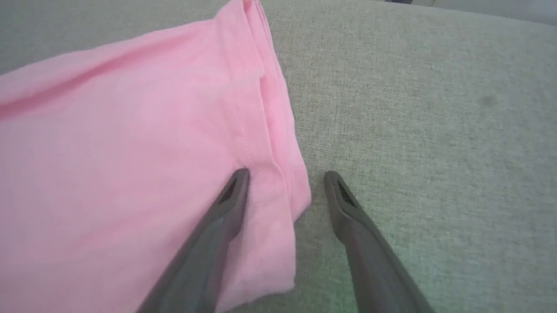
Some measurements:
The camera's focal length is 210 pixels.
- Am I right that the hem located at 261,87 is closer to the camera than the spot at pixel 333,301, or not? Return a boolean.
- false
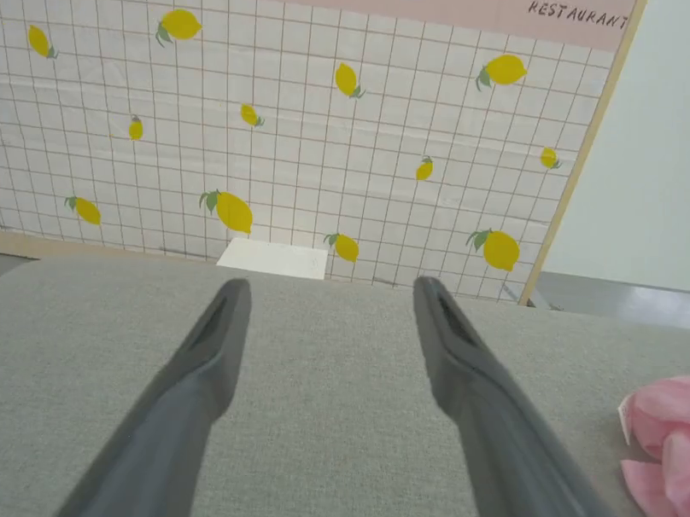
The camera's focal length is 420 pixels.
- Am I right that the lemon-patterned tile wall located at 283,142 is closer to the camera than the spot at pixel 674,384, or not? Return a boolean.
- false
